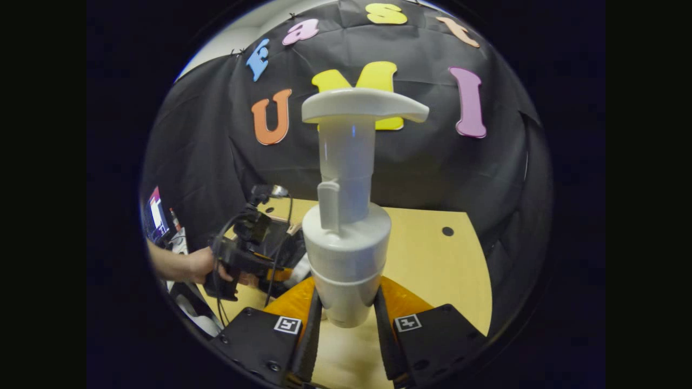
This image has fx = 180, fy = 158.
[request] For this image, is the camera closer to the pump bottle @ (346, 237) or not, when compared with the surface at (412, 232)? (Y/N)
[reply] Y
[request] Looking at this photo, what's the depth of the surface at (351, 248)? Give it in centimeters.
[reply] Close to 6.8 centimeters.
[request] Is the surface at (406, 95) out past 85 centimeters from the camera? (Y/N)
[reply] N
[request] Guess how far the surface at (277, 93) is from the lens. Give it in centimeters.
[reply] Roughly 61.7 centimeters from the viewpoint.
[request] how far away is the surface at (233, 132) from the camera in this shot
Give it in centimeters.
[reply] 81.4 centimeters or so.
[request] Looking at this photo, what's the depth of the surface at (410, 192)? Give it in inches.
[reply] 27.5 inches or so.
